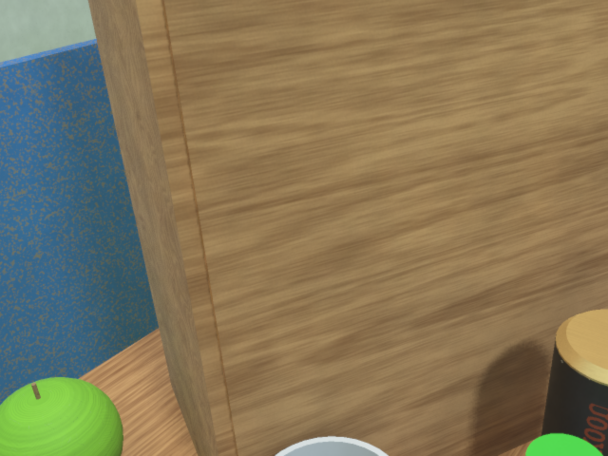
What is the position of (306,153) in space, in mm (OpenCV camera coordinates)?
(1, -29, 258)

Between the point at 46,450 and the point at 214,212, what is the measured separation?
0.189 meters

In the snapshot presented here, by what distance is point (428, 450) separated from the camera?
370 millimetres

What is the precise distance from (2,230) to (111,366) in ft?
0.905

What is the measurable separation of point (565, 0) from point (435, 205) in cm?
10.2

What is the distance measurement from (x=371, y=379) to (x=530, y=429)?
0.457ft

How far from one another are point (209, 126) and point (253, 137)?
0.017 m

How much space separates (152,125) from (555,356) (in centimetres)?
19.8

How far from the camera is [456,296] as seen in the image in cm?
32.6

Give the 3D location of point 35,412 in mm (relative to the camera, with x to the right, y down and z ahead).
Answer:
(-145, 100, 364)

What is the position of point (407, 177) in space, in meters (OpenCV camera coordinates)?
(0.044, -0.022, 0.282)

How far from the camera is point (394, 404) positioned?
1.121 feet

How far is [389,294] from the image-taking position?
30.8cm

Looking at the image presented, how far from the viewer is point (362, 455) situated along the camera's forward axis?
1.023ft

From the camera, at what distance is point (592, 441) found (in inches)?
11.13

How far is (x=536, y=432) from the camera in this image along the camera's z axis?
1.335ft

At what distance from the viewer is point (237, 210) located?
257 millimetres

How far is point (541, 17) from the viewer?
275 millimetres
